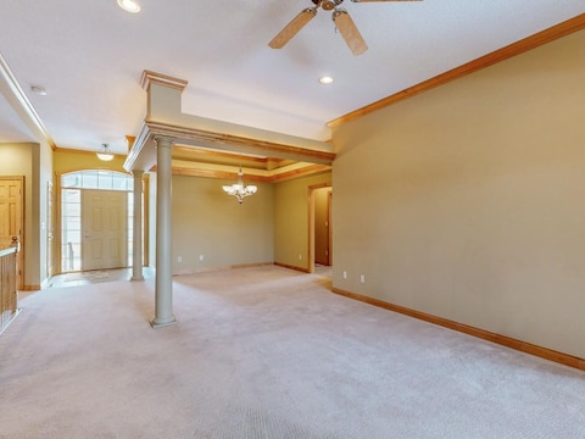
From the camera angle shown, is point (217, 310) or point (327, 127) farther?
point (327, 127)

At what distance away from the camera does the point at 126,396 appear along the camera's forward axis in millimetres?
2346

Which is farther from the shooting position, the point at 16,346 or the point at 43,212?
the point at 43,212

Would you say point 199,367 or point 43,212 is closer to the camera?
point 199,367

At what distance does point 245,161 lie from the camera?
8.27 m

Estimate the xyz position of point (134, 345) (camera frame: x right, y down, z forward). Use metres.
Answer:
(-1.58, 1.28, 3.29)

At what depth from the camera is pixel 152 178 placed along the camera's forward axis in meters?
7.68

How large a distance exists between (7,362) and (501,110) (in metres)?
5.23

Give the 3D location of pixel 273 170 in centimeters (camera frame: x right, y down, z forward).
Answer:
(-47, -134, 845)

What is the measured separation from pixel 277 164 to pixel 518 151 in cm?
613

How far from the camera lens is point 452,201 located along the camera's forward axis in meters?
3.44

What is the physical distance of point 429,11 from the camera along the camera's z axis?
238cm

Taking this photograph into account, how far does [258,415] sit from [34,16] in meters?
3.57

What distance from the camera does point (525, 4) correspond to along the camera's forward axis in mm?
2250

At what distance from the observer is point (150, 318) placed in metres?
4.13

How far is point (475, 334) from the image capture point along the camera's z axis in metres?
3.19

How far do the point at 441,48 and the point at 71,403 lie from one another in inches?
167

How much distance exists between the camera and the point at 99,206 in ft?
26.8

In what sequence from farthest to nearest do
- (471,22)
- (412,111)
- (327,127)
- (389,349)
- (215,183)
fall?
(215,183) > (327,127) > (412,111) > (389,349) > (471,22)

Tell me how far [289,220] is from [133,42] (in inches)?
223

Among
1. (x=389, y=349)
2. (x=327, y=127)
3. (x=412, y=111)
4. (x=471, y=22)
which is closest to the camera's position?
(x=471, y=22)

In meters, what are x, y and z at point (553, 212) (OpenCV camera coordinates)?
(2.39, -0.06, 2.62)

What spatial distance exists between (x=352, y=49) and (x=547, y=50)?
74.6 inches
